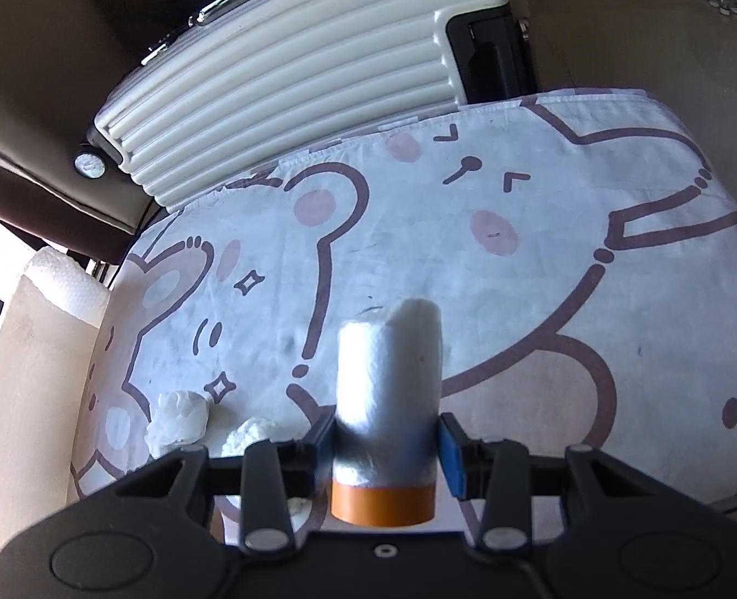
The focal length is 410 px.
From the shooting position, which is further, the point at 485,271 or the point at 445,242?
the point at 445,242

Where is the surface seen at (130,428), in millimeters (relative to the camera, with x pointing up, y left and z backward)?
(-129, 248, -351)

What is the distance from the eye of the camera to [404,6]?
0.285 meters

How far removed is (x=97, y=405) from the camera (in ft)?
1.322

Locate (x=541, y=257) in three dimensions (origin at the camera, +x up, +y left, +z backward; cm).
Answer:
(3.0, -11.8, -26.0)

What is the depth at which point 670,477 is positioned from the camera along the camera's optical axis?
0.161 m

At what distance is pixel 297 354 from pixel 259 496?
0.237 metres

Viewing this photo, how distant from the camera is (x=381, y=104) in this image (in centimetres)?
37.9

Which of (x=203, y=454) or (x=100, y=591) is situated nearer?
(x=100, y=591)

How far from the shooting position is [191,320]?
38.0 cm

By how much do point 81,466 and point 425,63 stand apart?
590 millimetres

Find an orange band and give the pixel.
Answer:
[383,506]

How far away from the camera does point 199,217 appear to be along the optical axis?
45.6cm

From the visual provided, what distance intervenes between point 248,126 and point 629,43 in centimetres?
78.6

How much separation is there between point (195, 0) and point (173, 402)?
0.565 meters

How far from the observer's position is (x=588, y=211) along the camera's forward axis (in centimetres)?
26.2

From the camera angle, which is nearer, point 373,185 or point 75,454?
point 373,185

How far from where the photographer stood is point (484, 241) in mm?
285
